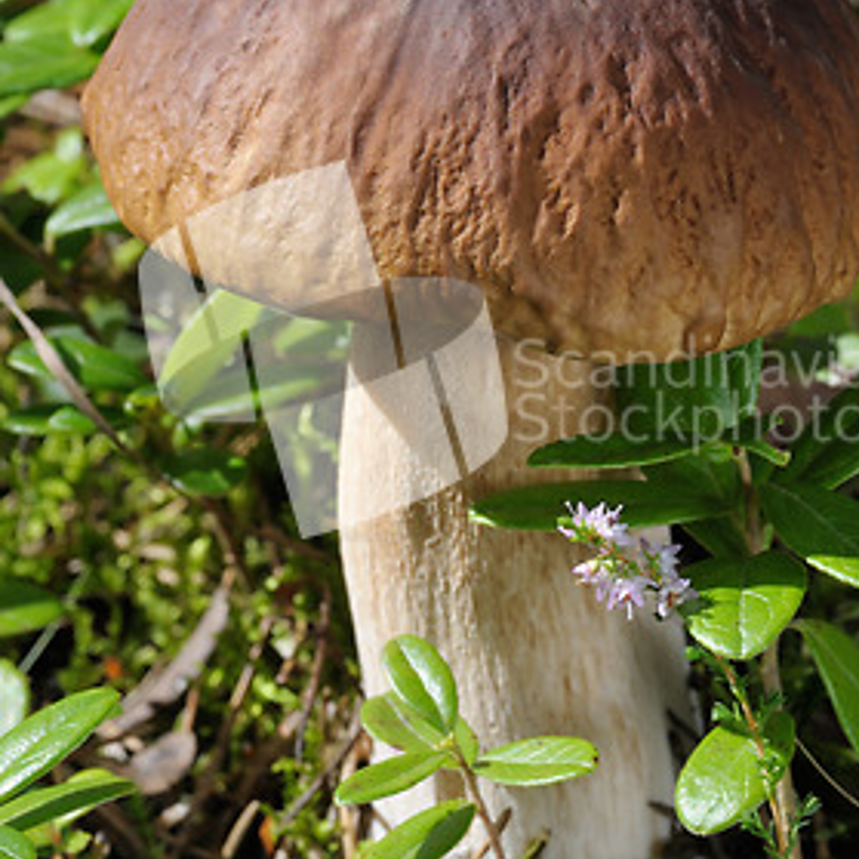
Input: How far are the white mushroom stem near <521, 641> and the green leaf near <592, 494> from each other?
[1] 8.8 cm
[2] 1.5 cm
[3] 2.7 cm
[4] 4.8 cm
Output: 3
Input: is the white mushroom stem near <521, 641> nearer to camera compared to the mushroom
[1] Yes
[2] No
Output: 2
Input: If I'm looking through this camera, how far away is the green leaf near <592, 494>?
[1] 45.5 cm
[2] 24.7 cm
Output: 2
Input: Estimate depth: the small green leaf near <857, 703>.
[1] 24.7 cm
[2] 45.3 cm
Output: 1
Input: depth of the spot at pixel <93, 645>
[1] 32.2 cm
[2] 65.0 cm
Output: 1
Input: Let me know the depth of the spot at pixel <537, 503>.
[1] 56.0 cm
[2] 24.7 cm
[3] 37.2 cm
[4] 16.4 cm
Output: 2
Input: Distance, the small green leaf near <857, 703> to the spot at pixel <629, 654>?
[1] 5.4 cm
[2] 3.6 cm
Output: 2
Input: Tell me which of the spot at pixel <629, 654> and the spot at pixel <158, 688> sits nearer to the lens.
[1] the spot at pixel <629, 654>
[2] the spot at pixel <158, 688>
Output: 1
